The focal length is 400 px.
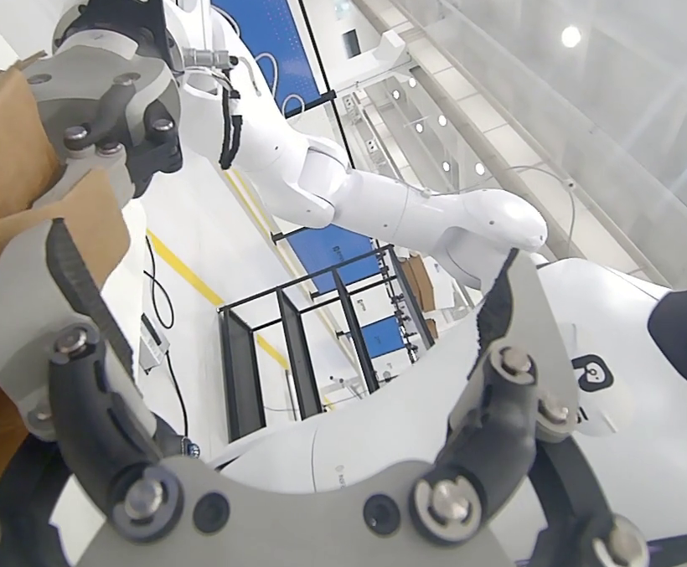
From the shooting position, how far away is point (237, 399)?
2.085 metres

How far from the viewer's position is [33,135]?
0.367 ft

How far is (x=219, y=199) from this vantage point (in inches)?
118.35

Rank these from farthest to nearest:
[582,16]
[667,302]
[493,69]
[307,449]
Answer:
[493,69] → [582,16] → [307,449] → [667,302]

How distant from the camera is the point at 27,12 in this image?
133.4 cm

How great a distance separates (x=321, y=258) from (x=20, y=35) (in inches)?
119.99

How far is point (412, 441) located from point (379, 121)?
582.8cm

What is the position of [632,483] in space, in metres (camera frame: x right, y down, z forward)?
(0.234, 0.162, 0.356)

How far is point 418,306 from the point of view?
7.083 ft

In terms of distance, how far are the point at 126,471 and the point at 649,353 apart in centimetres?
45.1

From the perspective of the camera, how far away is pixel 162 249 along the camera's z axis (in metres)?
1.919

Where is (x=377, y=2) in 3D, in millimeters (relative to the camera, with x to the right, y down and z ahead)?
(535, -4121, 5471)

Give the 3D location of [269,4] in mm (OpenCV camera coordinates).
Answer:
(-464, -1790, 2328)

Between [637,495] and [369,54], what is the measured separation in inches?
244.57

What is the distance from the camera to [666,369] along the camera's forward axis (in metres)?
0.381

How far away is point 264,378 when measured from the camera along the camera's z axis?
2.652 metres

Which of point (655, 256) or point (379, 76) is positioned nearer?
point (655, 256)

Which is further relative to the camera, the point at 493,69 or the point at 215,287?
the point at 493,69

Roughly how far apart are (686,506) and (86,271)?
18.20 inches

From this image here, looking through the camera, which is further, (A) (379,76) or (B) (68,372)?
(A) (379,76)

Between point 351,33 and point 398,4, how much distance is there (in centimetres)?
81.0

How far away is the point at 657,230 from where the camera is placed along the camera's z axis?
4.015 metres

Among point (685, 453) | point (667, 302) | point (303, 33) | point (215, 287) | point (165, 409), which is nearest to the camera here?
point (685, 453)
